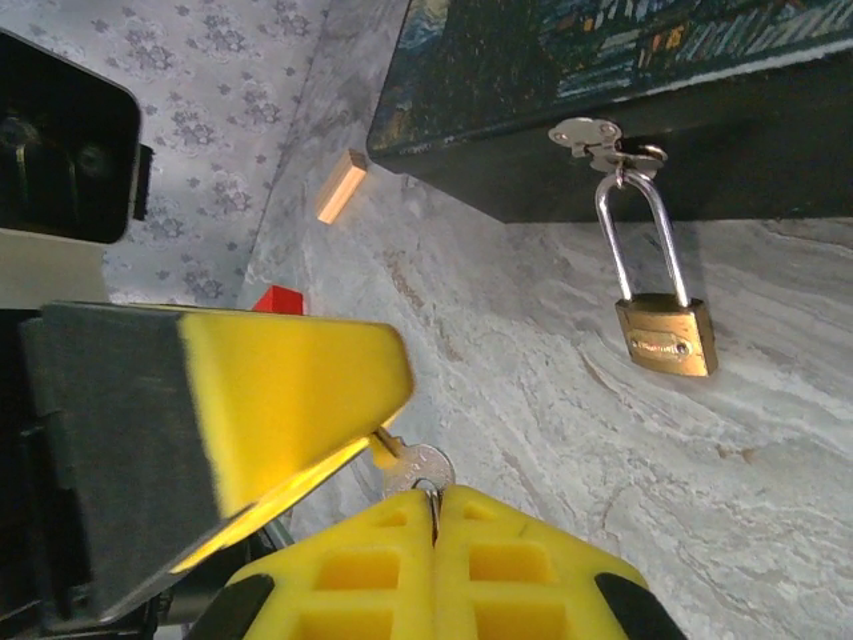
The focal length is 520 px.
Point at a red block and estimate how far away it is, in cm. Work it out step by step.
Location: (280, 300)
Edges: (261, 297), (302, 302)
Size in pixels = √((302 − 261)² + (302 − 297)²) = 41 px
Real size ≈ 3.5 cm
Distance from the camera = focal length × real size ÷ size in pixels = 520 × 3.5 ÷ 41 = 44.4 cm
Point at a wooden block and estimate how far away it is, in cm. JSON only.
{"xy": [351, 170], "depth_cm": 42.3}
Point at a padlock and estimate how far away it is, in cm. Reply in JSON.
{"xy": [668, 330], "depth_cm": 17.1}
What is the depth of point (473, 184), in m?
0.222
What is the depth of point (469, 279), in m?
0.292
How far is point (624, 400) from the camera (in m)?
0.201
